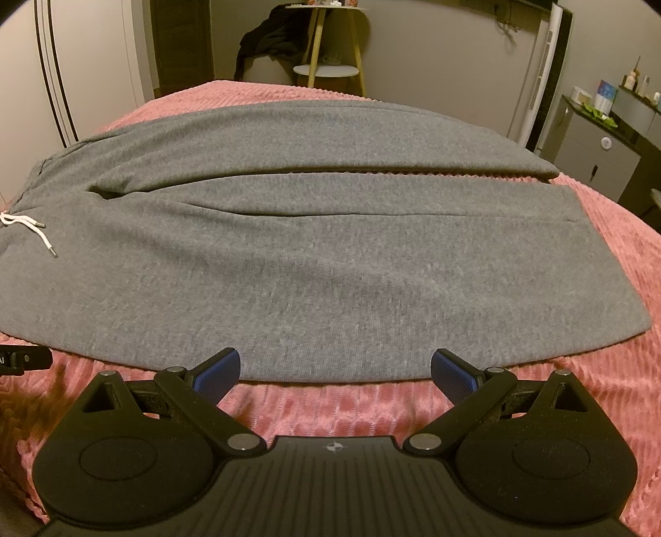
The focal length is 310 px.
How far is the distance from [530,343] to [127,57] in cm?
168.2

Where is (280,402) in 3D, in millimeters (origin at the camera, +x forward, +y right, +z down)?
(180, -34, 77)

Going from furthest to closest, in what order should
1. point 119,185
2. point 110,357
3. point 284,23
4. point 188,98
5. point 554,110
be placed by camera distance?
point 284,23 → point 554,110 → point 188,98 → point 119,185 → point 110,357

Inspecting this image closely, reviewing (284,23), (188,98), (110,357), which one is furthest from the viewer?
(284,23)

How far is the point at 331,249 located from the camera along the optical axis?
26.2 cm

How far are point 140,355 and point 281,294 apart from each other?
0.116 m

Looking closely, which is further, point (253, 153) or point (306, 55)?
point (306, 55)

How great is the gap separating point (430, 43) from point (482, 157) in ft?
4.973

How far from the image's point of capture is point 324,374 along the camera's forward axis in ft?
0.617

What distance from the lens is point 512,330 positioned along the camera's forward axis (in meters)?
0.212

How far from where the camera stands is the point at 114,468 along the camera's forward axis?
0.039 meters

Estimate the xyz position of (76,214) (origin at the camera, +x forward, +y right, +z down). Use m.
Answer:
(0.272, -0.319, -0.081)

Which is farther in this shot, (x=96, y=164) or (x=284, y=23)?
(x=284, y=23)

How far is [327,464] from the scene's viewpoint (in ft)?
0.167

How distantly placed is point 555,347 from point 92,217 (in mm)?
483

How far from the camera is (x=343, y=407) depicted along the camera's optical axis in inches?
7.10

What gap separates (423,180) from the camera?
13.09 inches

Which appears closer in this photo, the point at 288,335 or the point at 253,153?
the point at 288,335

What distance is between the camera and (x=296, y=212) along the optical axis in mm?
289

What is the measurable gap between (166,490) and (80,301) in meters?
0.258

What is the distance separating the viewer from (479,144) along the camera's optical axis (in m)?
0.405

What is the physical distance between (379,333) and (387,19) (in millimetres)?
1901

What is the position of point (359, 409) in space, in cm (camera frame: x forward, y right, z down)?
(18.0, 1.5, 8.1)
